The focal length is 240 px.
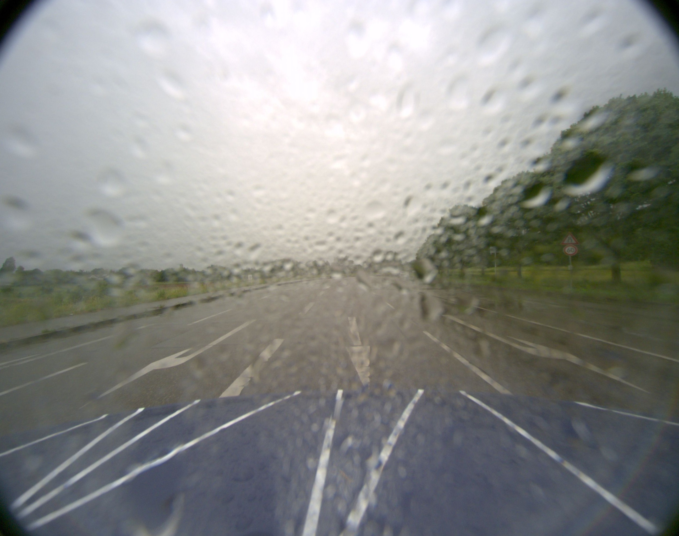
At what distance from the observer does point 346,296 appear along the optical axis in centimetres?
1480

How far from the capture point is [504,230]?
22.7 m

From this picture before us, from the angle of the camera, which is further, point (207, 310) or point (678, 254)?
point (678, 254)

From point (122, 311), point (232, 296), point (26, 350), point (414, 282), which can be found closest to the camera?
point (26, 350)

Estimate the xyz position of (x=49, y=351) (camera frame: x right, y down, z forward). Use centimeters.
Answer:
(-713, 198, 583)

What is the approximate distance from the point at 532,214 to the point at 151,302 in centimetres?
2544

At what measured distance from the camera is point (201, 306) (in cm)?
1243

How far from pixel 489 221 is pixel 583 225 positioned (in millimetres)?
8542

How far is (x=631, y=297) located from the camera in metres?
9.71

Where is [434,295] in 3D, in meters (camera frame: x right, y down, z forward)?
(5.57, 1.51, 14.24)

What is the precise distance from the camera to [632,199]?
1224cm

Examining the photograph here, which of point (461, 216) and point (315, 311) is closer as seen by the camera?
point (315, 311)

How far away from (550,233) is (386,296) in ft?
58.0

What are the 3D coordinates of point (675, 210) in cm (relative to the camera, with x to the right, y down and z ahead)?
(1781, -320, 1270)

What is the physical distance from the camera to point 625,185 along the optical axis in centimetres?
1249

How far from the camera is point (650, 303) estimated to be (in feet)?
30.3

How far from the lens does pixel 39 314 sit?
358 inches

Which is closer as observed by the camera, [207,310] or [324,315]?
[324,315]

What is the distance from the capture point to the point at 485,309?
9370 millimetres

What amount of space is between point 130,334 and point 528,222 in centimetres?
2787

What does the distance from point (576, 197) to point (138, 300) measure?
1038 inches

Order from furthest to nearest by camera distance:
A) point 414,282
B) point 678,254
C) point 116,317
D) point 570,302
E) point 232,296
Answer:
point 678,254 → point 414,282 → point 232,296 → point 570,302 → point 116,317

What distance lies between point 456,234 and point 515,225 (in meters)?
13.1
